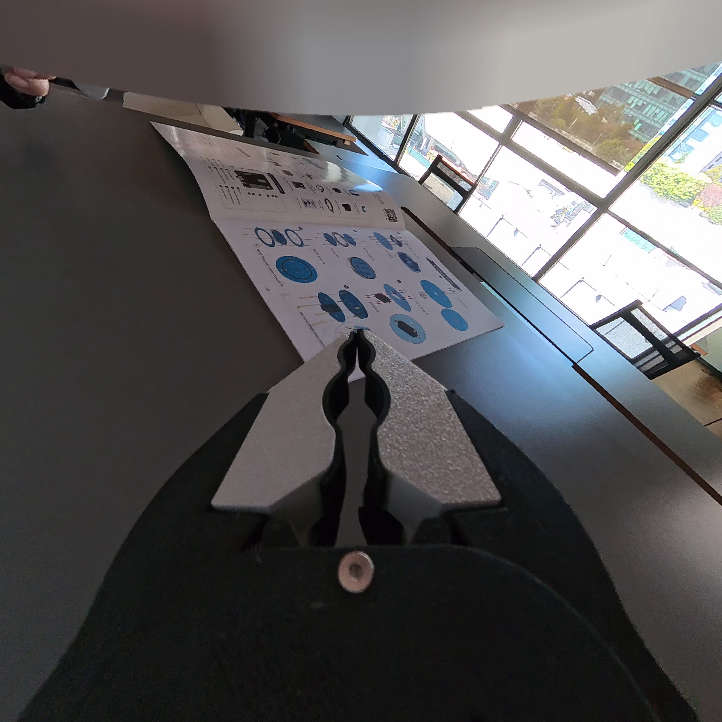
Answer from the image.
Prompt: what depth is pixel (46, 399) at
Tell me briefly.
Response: Maybe 14.3 centimeters.

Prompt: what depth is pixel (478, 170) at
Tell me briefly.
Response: Maybe 339.6 centimeters.

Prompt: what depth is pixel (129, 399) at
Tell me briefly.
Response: Maybe 15.7 centimeters.

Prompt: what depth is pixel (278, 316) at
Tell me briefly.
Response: Maybe 23.8 centimeters.

